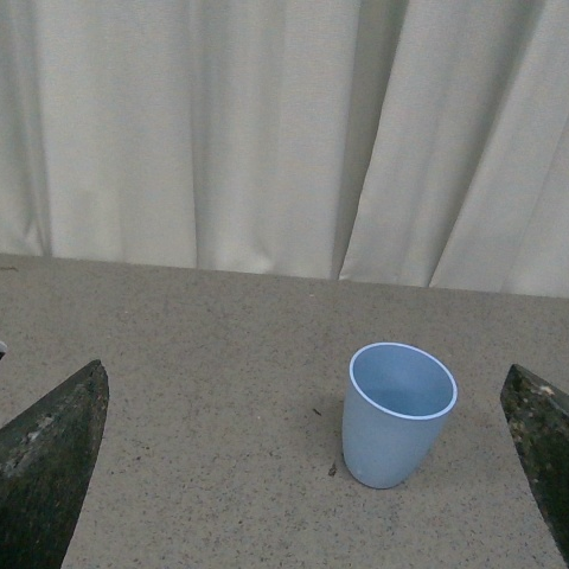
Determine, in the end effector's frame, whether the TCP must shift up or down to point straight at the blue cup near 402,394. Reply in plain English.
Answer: To aim directly at the blue cup near 402,394, the end effector must shift, in its own frame, down.
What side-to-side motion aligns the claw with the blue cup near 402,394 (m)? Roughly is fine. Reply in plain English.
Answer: The arm's lateral step to align the jaws with the blue cup near 402,394 is 0.11 meters to the right.
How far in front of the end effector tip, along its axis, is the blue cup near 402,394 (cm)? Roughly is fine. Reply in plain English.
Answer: Measured along the approach axis, the fingertips are short of the blue cup near 402,394 by 22 centimeters.
